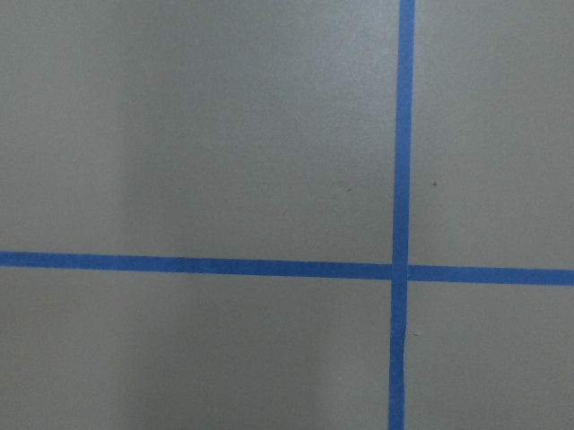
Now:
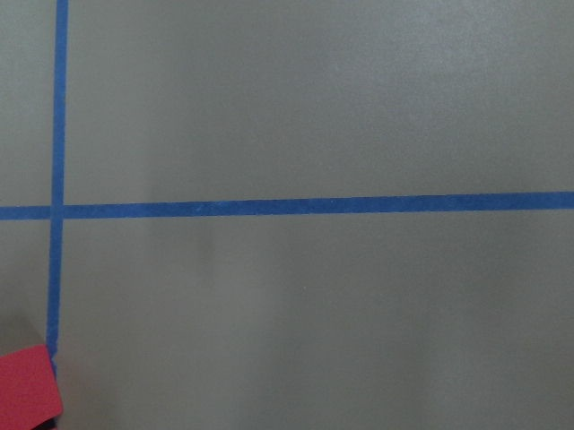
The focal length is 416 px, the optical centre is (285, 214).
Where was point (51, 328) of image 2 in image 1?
out of view
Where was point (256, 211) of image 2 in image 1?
[28, 262]
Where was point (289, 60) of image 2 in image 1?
[71, 115]
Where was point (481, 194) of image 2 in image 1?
[236, 258]
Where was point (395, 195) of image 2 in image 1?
[161, 254]
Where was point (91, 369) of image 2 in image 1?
out of view
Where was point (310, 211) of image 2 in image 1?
[81, 265]
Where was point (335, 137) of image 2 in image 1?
[110, 194]
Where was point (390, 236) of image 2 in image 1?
[153, 292]
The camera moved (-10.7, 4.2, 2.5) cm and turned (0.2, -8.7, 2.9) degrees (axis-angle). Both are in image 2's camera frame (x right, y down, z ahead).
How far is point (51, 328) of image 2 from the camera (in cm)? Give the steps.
Match in image 1: out of view, so can't triangulate
Depth ≈ 29.9 cm
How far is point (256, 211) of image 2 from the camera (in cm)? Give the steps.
Match in image 1: (28, 262)
Lens distortion: small
With the camera's turn undone = (28, 262) rotated by (-0.2, 8.7, -2.9) degrees = (111, 270)
Disparity in x = 111 − 256 = -145 px
Pixels from centre = 111 − 285 = -174 px
Depth = (focal length × move right − pixels from centre × move ahead) ÷ disparity = (416 × (-10.7) − (-174) × 2.5) ÷ (-145) = (-4451.2 − (-435)) ÷ (-145) = -4016.2 ÷ (-145) = 27.7 cm
